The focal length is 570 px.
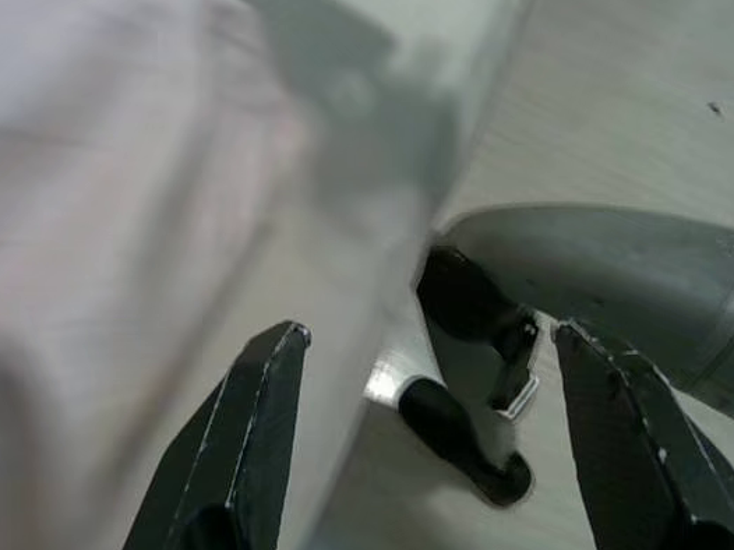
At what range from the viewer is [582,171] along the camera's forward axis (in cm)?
89.5

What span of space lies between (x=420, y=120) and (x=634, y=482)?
0.899 ft

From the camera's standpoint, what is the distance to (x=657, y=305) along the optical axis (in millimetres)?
298

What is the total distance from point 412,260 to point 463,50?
0.147 meters

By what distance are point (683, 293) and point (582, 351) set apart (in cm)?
22.9

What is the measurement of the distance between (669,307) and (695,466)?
0.832ft

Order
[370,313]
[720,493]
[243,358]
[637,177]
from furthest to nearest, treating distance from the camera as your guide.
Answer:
[637,177], [370,313], [243,358], [720,493]

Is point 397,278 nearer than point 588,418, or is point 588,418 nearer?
point 588,418

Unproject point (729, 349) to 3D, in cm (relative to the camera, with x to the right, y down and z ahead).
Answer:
(18.3, 3.8, 28.0)

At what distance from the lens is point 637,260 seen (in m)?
0.312

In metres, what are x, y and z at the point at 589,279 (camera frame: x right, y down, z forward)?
(0.129, 0.003, 0.327)

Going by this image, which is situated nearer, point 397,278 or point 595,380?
point 595,380

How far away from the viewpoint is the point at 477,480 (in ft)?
2.341

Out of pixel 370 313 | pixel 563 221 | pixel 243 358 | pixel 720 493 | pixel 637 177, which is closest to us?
pixel 720 493

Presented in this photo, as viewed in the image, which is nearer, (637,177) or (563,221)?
(563,221)

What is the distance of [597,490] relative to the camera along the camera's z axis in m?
0.087

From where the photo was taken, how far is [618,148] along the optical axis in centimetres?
93.5

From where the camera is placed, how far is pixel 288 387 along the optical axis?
0.101m

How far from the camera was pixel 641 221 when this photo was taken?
0.330 meters

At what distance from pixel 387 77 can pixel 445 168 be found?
6.2 cm

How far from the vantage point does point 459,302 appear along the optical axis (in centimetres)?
42.4

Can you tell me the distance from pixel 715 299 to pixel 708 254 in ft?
0.090

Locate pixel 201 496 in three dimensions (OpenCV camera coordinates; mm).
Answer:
(-20, 27, 70)
